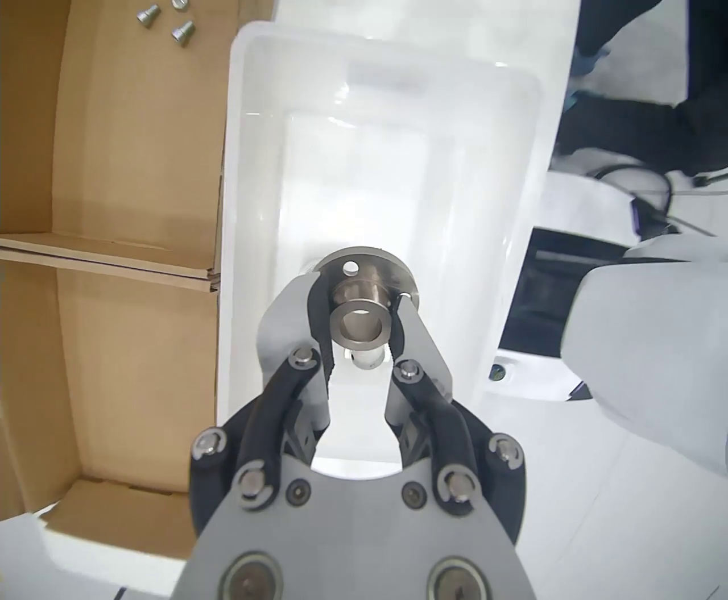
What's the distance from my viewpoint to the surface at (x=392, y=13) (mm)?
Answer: 230 millimeters
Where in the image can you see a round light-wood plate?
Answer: not found
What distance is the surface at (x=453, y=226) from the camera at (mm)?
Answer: 276 millimeters
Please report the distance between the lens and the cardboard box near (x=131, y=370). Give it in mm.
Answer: 296 millimeters
